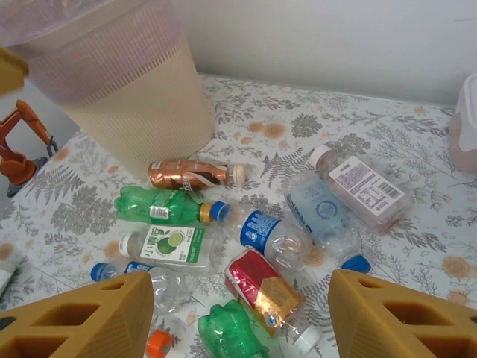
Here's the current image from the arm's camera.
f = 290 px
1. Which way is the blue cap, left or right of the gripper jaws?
left
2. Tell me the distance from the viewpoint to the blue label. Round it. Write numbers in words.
forty centimetres
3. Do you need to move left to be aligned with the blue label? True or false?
false
